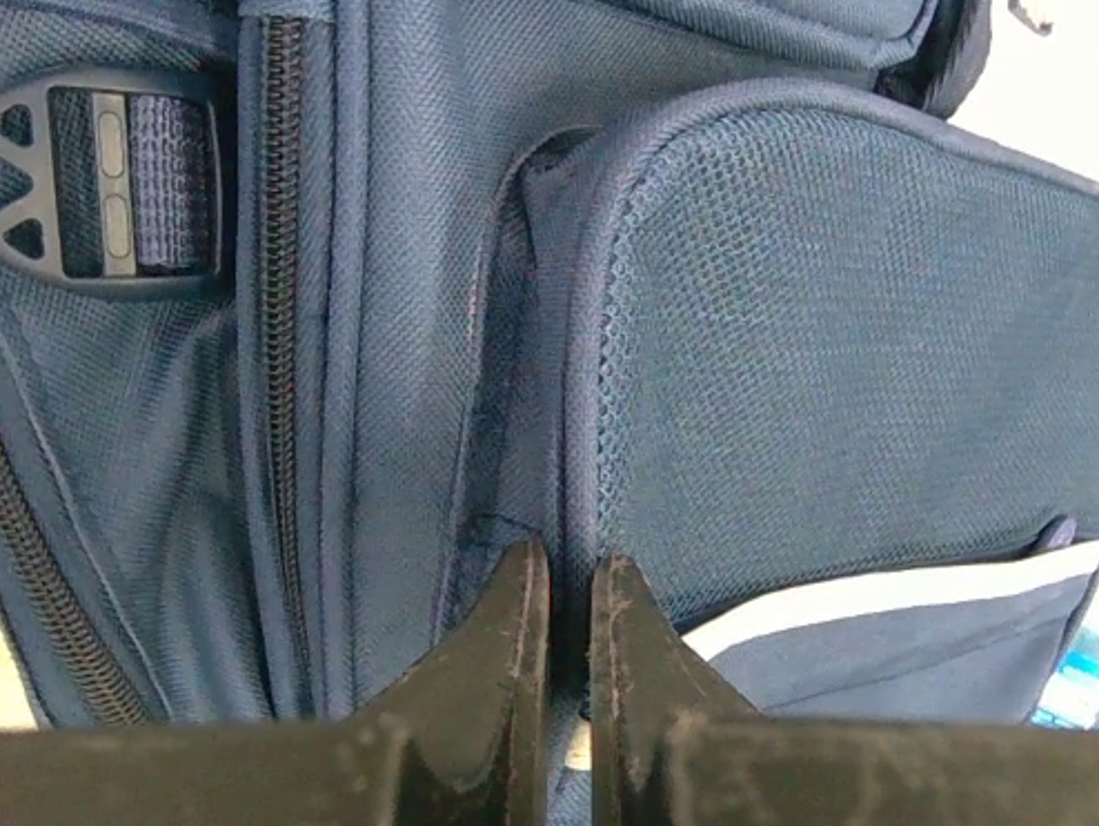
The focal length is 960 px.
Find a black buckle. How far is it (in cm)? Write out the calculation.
Position in the image: (3, 143)
Endpoints: (90, 67), (90, 292)
Apparent size = 292 - 67 = 225 px
Actual size ~ 3.2 cm
Depth = focal length * actual size / apparent size = 960 * 3.2 / 225 = 13.7 cm
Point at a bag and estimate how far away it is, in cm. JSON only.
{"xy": [448, 237], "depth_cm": 14.6}
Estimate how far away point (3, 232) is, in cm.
13.5
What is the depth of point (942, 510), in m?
0.233
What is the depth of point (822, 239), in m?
0.176
